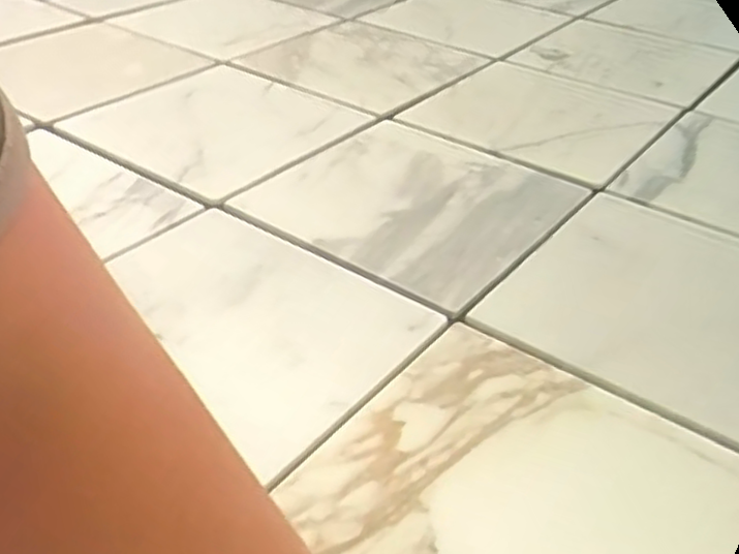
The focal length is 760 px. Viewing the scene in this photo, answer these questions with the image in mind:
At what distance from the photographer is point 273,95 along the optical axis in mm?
1085

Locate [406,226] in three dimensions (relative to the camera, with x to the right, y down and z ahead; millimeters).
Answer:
(39, -52, 783)

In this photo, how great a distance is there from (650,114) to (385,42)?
413 mm

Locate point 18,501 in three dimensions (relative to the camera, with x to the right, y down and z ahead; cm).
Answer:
(-7.9, 5.1, 17.0)

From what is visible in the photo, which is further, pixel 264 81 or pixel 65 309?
pixel 264 81

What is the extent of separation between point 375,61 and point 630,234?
0.526 metres

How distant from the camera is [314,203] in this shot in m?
0.818

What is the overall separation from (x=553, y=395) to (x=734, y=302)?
0.719ft

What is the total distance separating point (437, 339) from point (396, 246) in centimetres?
14.1

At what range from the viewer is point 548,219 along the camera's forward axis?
0.802 m

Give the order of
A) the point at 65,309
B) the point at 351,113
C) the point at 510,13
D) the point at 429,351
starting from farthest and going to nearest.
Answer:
the point at 510,13
the point at 351,113
the point at 429,351
the point at 65,309

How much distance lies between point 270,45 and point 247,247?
1.685ft

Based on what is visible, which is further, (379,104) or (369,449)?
(379,104)

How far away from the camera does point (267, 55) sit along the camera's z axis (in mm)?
1116

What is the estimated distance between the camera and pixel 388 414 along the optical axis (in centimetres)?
58.3

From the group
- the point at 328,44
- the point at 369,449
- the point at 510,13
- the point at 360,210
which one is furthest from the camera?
the point at 510,13

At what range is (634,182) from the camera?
887mm

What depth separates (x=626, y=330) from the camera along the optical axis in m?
0.652

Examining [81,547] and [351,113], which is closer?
[81,547]

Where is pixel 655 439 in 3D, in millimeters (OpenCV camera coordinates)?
(216, 123, 569)

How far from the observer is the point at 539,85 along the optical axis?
3.650 ft

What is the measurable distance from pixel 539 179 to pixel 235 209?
0.357 m

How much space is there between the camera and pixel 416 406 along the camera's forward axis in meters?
0.587
